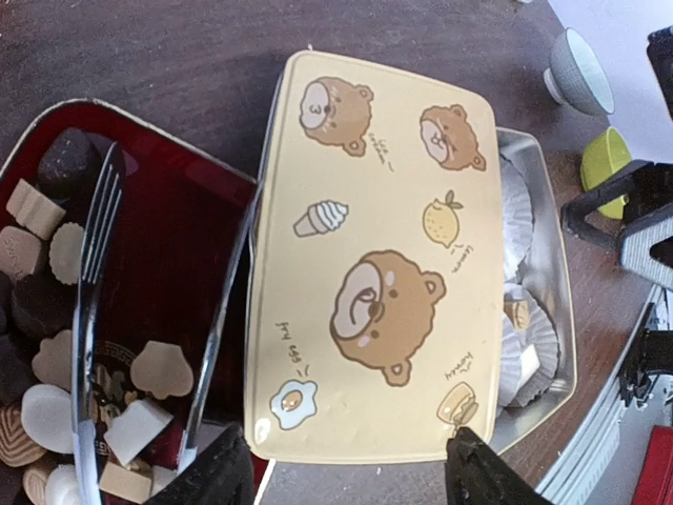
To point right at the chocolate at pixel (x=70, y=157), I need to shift 12.0 centimetres left and 8.0 centimetres up.
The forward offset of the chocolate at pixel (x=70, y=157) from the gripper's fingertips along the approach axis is 6.1 centimetres.
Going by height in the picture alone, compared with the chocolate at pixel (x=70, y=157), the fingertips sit lower.
